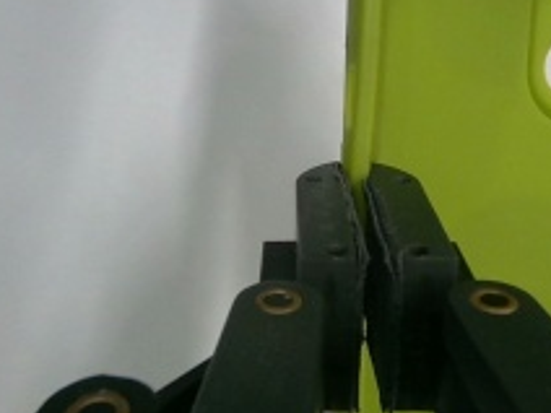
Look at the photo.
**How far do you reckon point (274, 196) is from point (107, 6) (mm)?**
distance from point (274, 196) to point (107, 6) is roughly 69mm

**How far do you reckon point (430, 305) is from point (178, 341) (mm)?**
distance from point (430, 305) to point (178, 341) is roughly 90mm

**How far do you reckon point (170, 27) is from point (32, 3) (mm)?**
distance from point (170, 27) to point (32, 3) is roughly 36mm

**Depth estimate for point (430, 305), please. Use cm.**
Seen from the camera, point (430, 305) lies at a depth of 7.1cm.

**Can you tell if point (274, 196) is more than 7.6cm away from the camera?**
yep

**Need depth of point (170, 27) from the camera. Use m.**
Looking through the camera, point (170, 27) is about 0.159m away.

